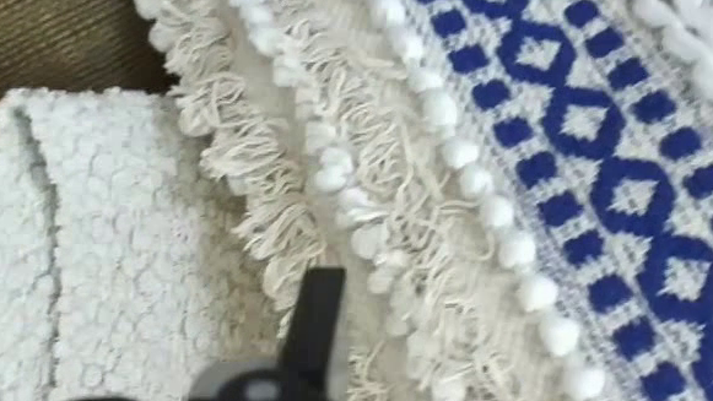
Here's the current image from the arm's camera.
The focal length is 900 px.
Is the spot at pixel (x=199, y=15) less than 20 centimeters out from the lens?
no
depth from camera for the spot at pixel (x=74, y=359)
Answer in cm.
Maybe 44 centimeters.
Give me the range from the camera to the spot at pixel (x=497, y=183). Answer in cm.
About 41 centimeters.
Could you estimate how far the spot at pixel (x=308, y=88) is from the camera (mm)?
The depth is 423 millimeters.
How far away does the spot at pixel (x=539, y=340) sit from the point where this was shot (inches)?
15 inches from the camera.
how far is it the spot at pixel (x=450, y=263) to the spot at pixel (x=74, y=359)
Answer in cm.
I'd say 19 centimeters.
